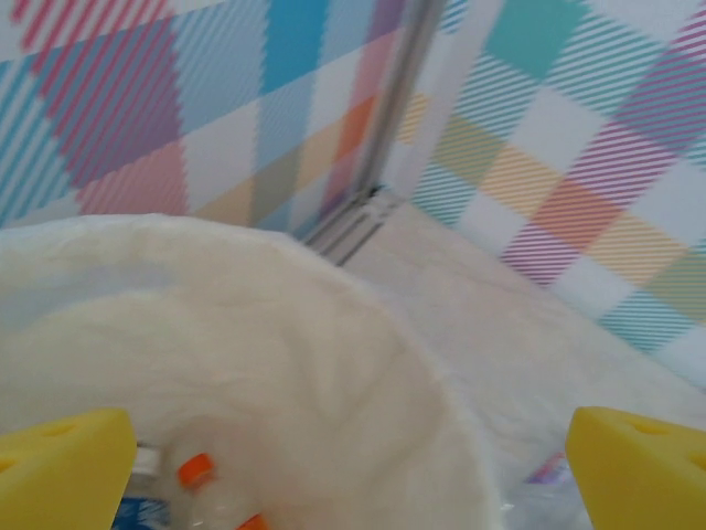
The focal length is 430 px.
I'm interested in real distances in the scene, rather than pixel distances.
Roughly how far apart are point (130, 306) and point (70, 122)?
0.109 m

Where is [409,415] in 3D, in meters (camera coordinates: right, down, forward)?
(0.030, 0.072, 0.207)

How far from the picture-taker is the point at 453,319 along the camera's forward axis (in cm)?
59.3

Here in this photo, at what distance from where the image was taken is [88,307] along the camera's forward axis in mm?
214

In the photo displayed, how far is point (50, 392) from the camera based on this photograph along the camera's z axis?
0.227 meters

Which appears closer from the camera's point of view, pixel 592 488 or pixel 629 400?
pixel 592 488

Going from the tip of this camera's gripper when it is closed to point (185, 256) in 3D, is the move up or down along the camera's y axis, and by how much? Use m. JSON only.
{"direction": "up", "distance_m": 0.040}

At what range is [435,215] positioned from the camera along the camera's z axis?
2.347 feet

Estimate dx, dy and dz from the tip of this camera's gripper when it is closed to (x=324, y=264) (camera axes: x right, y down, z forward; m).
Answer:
(-0.012, -0.036, 0.124)

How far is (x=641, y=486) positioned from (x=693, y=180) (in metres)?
0.561

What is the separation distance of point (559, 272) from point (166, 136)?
1.898ft

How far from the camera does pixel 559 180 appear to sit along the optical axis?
22.69 inches

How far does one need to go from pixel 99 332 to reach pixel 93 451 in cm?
16.7

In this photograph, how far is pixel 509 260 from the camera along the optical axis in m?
0.692

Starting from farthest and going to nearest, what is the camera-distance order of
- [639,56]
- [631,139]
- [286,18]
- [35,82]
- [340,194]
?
[340,194] → [631,139] → [639,56] → [286,18] → [35,82]

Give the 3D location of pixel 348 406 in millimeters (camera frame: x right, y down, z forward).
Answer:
(1, 78, 241)

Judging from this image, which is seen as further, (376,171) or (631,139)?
(376,171)

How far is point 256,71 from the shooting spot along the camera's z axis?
348 mm

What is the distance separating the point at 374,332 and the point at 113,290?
0.434ft

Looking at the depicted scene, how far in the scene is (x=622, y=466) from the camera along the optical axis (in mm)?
76

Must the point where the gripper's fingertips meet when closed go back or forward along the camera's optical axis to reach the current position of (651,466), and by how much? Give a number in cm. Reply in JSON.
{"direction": "back", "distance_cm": 2.3}

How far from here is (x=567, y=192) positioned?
57.9cm

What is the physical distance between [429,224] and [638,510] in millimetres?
641

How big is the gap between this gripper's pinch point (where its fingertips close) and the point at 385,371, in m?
0.121

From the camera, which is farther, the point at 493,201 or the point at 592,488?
the point at 493,201

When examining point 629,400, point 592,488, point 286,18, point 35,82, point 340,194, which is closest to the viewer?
point 592,488

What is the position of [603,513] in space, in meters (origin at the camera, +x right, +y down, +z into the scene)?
(0.049, 0.047, 0.082)
